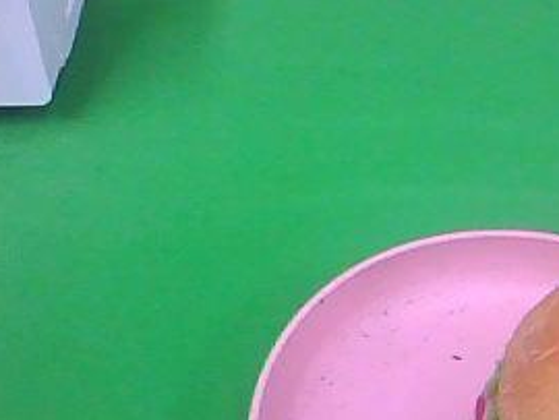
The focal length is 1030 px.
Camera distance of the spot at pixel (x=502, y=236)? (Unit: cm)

~44.9 cm

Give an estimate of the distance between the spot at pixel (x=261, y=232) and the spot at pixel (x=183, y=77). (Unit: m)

~0.118 m

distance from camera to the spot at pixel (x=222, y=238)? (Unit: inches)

~18.9 in

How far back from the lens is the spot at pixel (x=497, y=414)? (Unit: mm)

~329 mm

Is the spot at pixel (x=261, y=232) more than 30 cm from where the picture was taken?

Yes

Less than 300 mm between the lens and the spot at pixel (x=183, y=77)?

No

